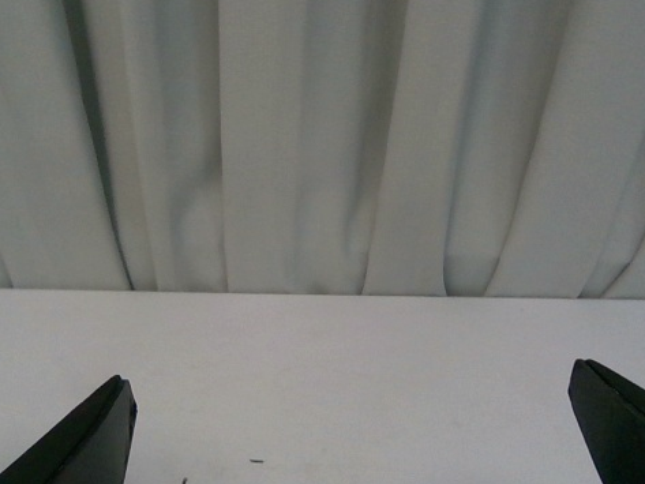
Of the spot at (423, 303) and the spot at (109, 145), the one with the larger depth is the spot at (423, 303).
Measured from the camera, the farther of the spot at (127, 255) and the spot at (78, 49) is the spot at (127, 255).
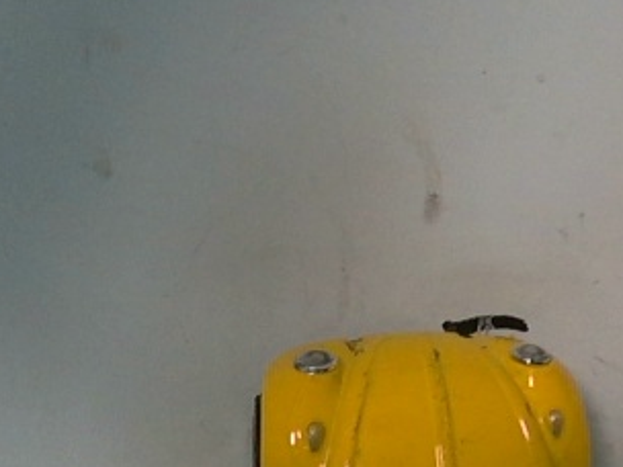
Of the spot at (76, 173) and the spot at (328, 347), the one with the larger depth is the spot at (76, 173).
